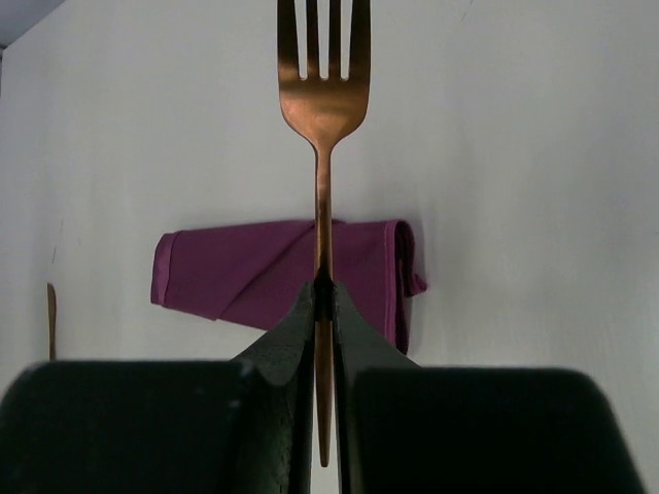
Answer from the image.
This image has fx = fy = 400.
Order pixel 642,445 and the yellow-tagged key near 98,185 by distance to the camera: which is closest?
I can't answer that: there isn't a yellow-tagged key in the photo.
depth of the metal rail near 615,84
I can't see the metal rail here.
Does the gap between the lens and the fork near 324,103 exceed 30 cm?
no
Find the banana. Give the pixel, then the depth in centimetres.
I can't find the banana in this picture.
